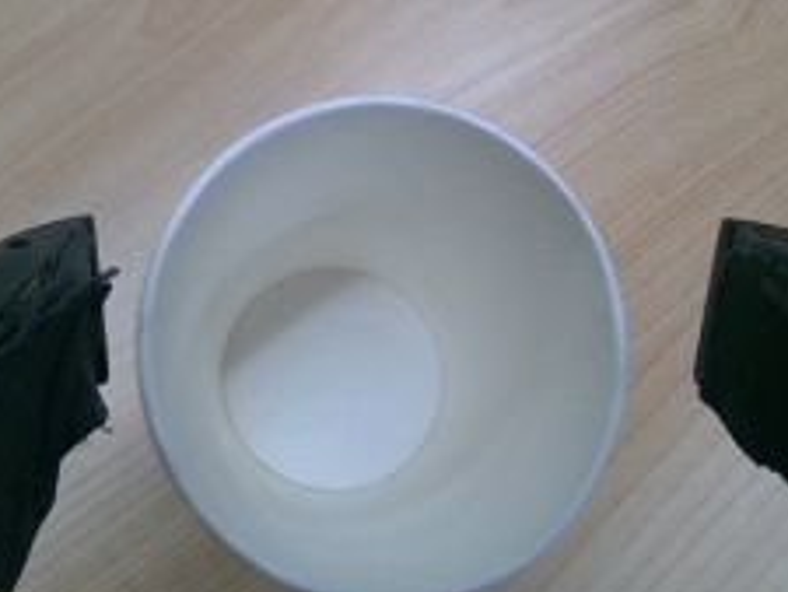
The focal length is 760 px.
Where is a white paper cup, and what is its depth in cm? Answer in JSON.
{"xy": [383, 313], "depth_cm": 19.0}
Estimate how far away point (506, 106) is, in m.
0.209
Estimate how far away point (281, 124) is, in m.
0.115
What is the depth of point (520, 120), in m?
0.209
